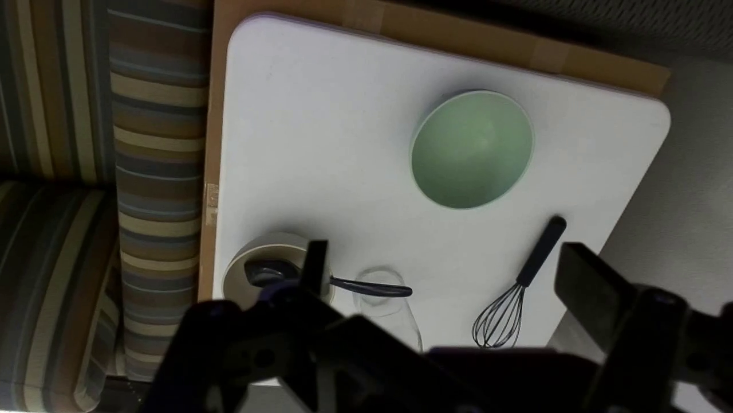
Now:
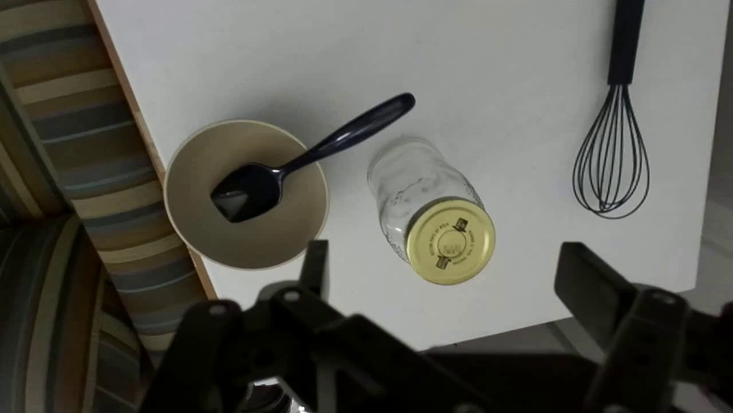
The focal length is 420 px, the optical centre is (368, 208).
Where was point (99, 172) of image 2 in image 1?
[156, 205]
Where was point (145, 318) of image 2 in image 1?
[140, 309]
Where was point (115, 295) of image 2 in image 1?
[118, 283]
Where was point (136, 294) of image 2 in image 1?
[138, 292]
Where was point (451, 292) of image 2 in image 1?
hidden
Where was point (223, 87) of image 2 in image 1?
[284, 201]
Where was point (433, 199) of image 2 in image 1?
hidden
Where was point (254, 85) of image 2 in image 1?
[305, 207]
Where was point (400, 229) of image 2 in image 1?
hidden
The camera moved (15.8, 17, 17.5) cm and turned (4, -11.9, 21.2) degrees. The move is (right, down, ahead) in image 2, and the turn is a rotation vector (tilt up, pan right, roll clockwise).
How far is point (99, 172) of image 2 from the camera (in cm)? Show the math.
Same point in image 1: (156, 205)
Lens distortion: small
Without the rotation = (156, 205) rotated by (-4, 11.9, -21.2) degrees = (271, 289)
Shift in x = 271 - 99 = 172 px
Pixels from centre = 271 - 368 = -97 px
Depth = (focal length × move right - pixels from centre × move ahead) / shift = (420 × 15.8 - (-97) × 17.5) / 172 = (6636 - (-1697.5)) / 172 = 8333.5 / 172 = 48.5 cm
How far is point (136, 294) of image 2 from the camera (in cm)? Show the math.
Same point in image 1: (138, 292)
Lens distortion: small
Without the rotation = (138, 292) rotated by (-4, 11.9, -21.2) degrees = (283, 373)
Shift in x = 283 - 136 = 147 px
Pixels from centre = 283 - 368 = -85 px
Depth = (focal length × move right - pixels from centre × move ahead) / shift = (420 × 15.8 - (-85) × 17.5) / 147 = (6636 - (-1487.5)) / 147 = 8123.5 / 147 = 55.3 cm
